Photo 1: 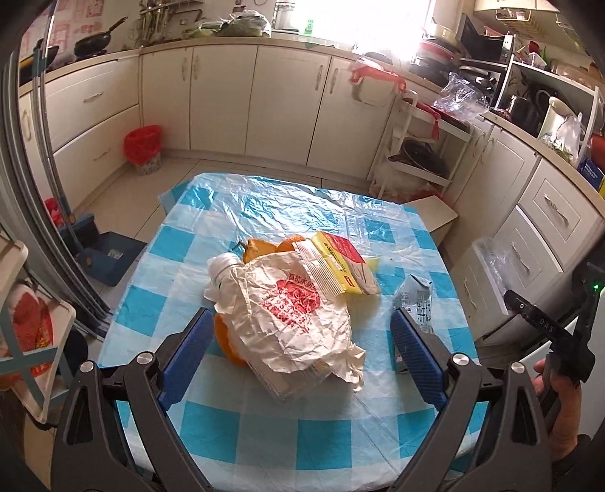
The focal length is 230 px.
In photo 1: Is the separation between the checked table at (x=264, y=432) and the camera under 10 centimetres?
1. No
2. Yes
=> 1
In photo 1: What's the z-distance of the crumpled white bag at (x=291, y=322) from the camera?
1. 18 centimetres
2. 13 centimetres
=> 1
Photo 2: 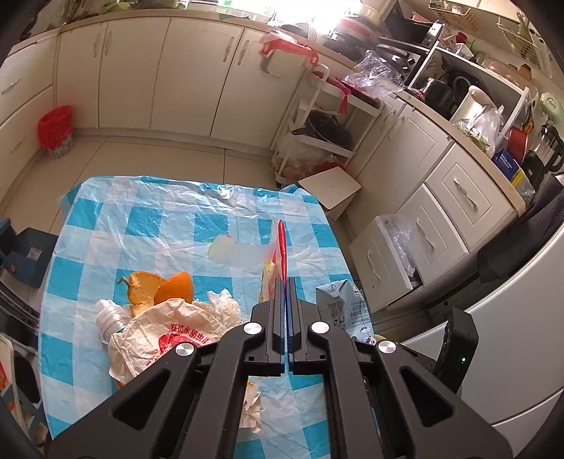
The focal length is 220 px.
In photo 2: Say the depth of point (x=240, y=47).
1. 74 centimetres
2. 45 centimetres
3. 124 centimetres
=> 1
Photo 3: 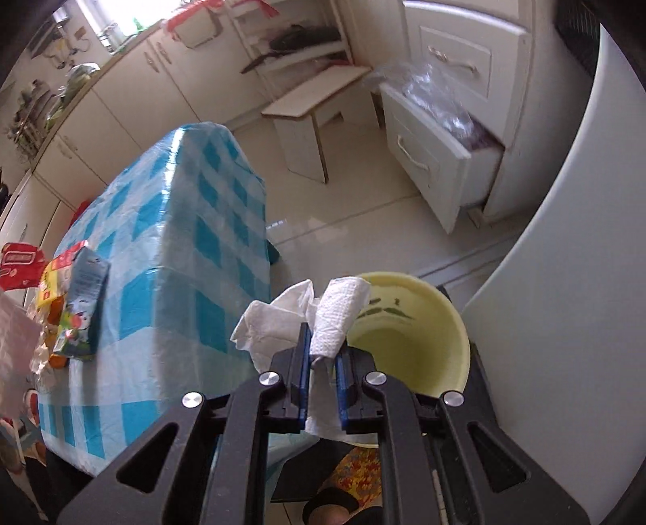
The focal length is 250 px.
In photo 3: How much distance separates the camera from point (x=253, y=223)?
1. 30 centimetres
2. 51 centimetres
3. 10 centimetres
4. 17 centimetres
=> 2
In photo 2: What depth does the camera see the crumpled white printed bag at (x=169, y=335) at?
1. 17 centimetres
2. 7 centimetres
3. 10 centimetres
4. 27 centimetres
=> 1
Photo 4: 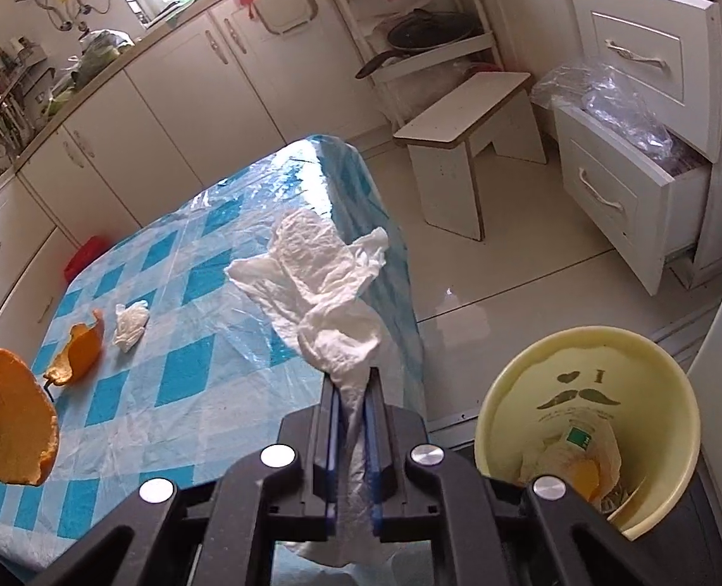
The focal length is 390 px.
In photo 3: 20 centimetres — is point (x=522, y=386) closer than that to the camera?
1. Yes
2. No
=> 2
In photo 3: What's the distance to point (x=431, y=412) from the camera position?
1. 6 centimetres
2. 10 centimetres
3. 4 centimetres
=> 1
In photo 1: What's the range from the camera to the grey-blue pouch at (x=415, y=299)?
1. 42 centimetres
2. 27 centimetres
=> 2
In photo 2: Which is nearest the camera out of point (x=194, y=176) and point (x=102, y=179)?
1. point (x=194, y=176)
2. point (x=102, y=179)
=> 2
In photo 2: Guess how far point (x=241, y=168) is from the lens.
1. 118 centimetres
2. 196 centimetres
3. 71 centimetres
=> 1
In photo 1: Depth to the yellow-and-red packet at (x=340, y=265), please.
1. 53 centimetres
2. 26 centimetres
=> 2
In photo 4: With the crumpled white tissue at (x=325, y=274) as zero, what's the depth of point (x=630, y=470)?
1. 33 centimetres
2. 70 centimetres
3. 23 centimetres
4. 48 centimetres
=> 3
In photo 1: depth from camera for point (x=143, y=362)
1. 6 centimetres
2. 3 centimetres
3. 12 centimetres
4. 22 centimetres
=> 1
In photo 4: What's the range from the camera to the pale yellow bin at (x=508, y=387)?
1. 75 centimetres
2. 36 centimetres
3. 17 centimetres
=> 2
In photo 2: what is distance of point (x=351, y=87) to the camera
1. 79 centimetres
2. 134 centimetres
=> 1
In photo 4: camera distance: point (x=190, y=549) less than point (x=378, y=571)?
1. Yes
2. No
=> 1
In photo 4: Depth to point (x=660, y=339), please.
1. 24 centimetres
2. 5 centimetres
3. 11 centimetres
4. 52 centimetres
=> 4
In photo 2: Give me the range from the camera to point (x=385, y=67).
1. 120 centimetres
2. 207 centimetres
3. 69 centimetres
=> 3
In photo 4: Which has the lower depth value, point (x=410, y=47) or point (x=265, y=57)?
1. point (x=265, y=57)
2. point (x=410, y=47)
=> 2
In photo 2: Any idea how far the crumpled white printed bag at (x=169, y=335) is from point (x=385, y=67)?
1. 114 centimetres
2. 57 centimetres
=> 1
